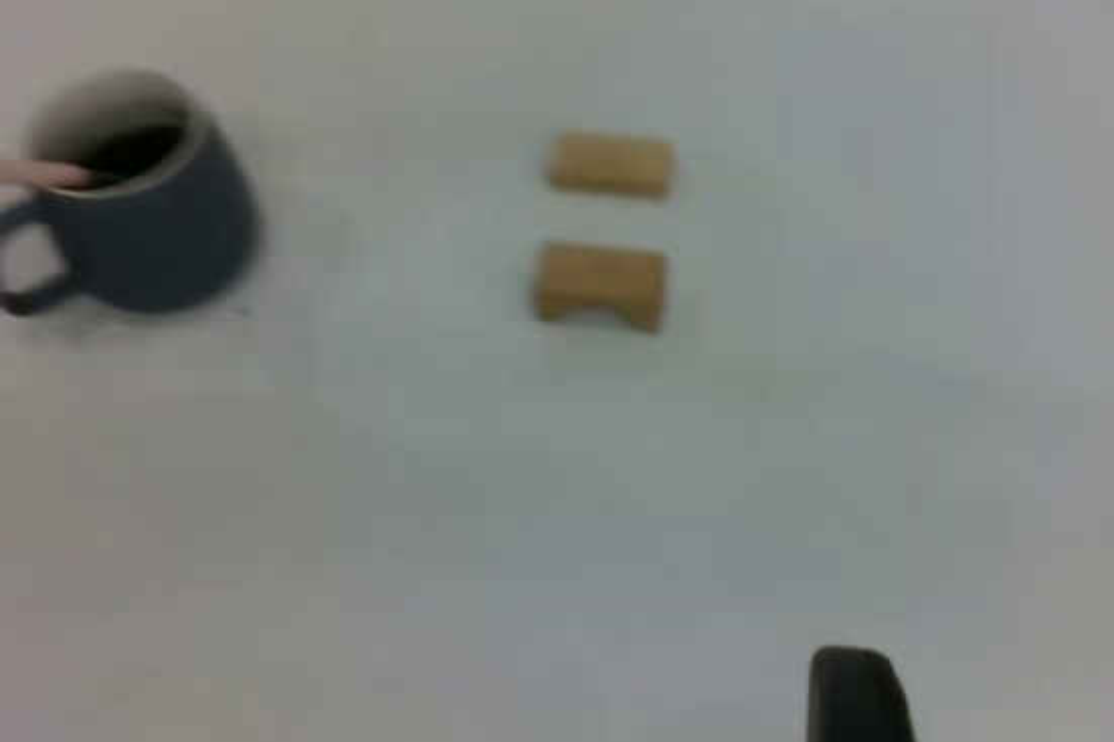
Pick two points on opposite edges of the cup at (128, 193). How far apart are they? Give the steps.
True size ≈ 11.2 cm
Endpoints: (126, 71), (130, 312)
Apparent size = √((130 − 126)² + (312 − 71)²) = 241 px
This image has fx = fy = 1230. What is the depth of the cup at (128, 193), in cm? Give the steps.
Distance = focal length × true size ÷ apparent size = 1230 × 11.2 ÷ 241 = 57.2 cm
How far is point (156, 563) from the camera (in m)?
0.52
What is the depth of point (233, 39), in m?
0.68
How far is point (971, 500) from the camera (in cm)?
54.7
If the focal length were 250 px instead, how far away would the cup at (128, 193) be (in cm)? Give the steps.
Distance = focal length × true size ÷ apparent size = 250 × 11.2 ÷ 241 = 11.6 cm
